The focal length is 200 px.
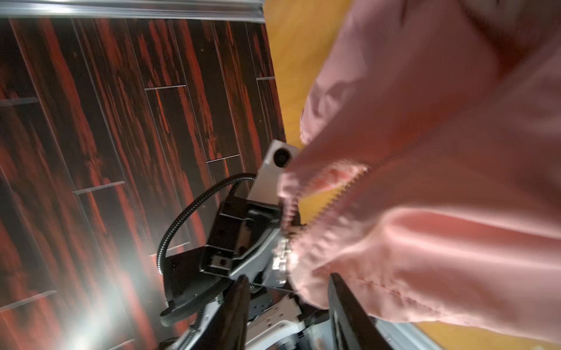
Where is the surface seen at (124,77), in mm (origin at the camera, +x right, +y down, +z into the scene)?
(-451, -250, 546)

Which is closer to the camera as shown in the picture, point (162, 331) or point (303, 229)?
point (303, 229)

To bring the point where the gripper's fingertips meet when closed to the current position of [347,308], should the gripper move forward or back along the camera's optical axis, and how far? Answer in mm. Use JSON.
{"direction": "back", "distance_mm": 23}

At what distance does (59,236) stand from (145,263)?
0.215m

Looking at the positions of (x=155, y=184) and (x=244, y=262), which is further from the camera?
(x=155, y=184)

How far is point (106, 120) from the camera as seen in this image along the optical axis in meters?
0.539

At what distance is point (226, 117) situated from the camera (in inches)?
26.03

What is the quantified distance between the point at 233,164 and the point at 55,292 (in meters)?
0.572

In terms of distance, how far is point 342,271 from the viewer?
0.384 feet

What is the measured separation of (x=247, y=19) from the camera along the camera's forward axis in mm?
646

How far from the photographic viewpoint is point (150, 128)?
0.579m

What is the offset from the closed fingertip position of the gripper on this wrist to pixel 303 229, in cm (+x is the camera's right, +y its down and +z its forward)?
(1.2, -1.9, 2.3)

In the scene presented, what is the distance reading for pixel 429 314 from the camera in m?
0.124

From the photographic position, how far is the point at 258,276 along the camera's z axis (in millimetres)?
157

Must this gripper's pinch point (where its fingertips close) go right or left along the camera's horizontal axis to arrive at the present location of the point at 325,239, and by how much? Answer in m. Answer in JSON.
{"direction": "right", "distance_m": 0.022}

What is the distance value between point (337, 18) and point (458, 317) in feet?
1.319

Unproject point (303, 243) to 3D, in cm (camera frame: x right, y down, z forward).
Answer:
(1.0, 3.7, 11.0)

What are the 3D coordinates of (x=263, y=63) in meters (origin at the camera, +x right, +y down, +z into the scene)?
(-0.078, -0.365, 0.694)

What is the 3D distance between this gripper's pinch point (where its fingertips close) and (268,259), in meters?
0.047

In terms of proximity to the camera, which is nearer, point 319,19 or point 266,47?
point 319,19

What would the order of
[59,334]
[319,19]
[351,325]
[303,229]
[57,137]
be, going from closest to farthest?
[351,325] < [303,229] < [319,19] < [57,137] < [59,334]

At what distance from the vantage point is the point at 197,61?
2.007 ft

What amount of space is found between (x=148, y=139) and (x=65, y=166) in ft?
0.662

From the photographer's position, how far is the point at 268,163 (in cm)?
22.0

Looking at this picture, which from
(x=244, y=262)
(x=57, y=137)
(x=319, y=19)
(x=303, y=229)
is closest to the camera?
(x=303, y=229)

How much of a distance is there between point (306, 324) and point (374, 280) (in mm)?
392
